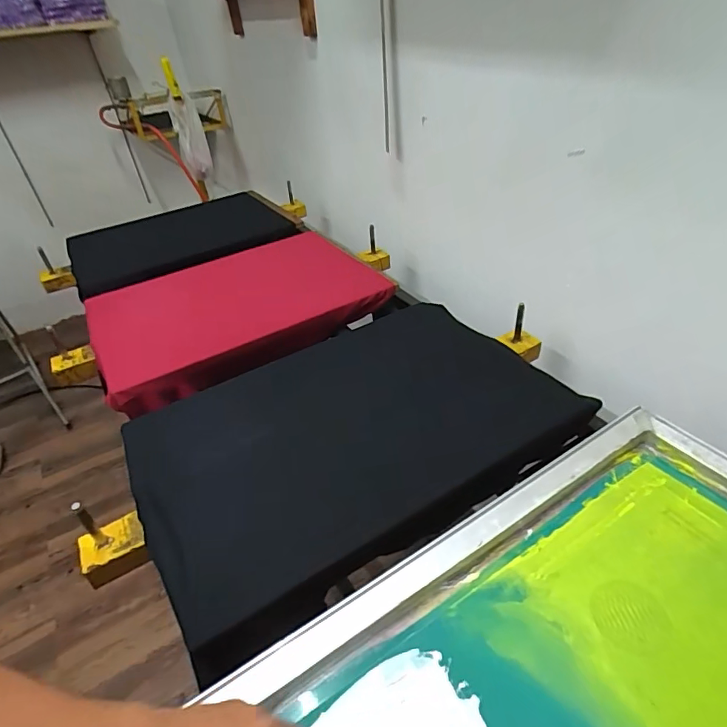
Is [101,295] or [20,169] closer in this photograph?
[101,295]

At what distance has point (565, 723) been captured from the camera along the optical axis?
40.1 centimetres

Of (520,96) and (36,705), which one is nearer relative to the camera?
(36,705)

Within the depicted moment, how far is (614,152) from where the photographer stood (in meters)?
1.115

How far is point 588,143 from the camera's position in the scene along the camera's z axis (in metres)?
1.095

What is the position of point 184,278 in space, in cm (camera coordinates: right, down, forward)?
(-43.6, -20.8, 114.9)

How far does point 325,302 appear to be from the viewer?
118.7 centimetres

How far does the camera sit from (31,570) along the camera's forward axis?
1.470m

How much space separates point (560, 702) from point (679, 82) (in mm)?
1157

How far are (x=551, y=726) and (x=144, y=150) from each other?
8.303 ft

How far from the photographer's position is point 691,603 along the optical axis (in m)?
0.468

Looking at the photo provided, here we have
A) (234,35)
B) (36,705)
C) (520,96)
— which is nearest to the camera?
(36,705)

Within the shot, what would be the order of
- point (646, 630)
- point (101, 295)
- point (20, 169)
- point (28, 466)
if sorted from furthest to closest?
point (20, 169) > point (28, 466) > point (101, 295) > point (646, 630)

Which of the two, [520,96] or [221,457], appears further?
[520,96]

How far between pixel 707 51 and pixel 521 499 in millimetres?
1020

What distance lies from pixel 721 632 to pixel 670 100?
1.044 m

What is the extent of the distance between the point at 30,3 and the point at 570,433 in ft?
7.516

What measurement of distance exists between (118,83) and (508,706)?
8.432ft

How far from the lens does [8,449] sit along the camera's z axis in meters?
1.938

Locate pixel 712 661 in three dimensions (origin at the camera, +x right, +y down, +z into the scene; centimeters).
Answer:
(31.6, 27.1, 42.7)

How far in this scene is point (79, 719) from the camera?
299 mm

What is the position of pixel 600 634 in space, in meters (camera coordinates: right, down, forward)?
(0.228, 0.261, 0.453)

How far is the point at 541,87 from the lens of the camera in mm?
989
